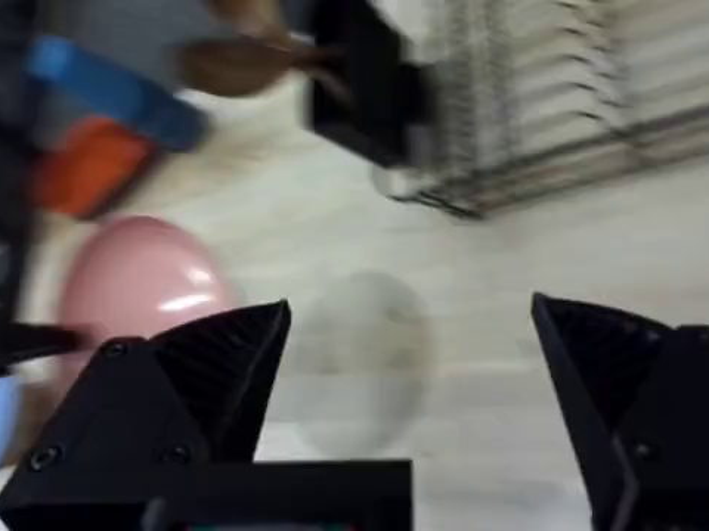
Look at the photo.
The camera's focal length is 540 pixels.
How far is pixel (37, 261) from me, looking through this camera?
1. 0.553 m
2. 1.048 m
2
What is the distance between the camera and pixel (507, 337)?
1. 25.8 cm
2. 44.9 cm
2
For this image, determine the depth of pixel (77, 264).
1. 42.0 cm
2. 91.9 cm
1
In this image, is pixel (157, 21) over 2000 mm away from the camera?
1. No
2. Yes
1
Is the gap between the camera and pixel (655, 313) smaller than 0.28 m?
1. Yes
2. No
2
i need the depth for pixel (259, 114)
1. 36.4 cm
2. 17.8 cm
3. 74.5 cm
3
